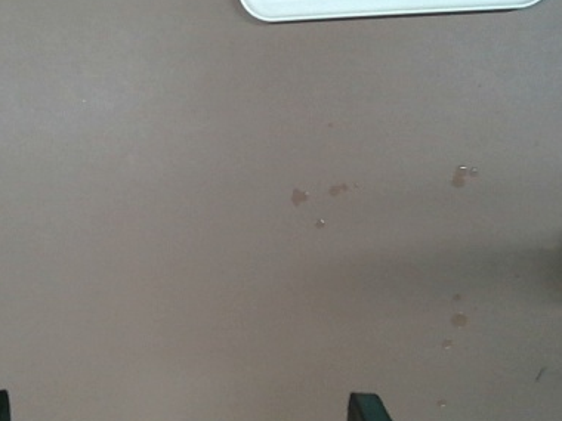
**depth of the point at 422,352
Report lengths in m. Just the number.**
0.642

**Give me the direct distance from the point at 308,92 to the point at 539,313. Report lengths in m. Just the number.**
0.342

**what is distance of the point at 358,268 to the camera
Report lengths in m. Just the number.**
0.624

